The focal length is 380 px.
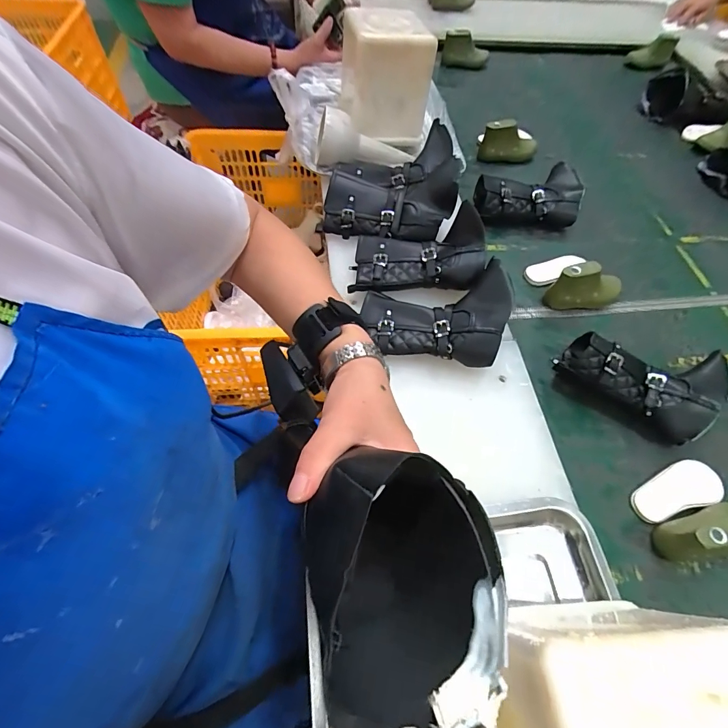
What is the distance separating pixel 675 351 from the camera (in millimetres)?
606

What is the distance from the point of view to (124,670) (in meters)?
0.19

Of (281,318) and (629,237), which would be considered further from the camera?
(629,237)

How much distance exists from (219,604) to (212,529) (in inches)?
4.26

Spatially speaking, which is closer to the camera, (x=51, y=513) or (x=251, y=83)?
(x=51, y=513)

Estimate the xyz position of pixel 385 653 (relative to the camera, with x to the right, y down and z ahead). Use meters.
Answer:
(0.011, 0.150, 0.198)

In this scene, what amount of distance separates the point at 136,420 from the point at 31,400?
4.8 centimetres

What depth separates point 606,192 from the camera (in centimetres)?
86.6

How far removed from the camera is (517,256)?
2.234 ft

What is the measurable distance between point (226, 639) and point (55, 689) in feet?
0.70

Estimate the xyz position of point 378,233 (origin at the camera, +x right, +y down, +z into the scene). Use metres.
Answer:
(0.023, -0.202, 0.591)

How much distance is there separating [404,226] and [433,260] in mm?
87

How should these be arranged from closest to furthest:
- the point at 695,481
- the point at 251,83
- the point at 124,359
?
the point at 124,359 → the point at 695,481 → the point at 251,83

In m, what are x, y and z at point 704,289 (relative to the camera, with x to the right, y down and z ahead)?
(0.601, -0.132, 0.675)

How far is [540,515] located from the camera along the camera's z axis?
40.2 cm

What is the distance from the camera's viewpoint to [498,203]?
0.69m

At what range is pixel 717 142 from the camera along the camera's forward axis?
894 millimetres

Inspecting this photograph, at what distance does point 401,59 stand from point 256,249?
45.2 centimetres

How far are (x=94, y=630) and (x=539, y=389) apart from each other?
529 millimetres

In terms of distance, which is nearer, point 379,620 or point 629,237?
point 379,620

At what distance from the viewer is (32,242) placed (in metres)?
0.15

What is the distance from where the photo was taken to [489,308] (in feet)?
1.55

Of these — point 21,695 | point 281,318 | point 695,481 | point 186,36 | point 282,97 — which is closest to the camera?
point 21,695
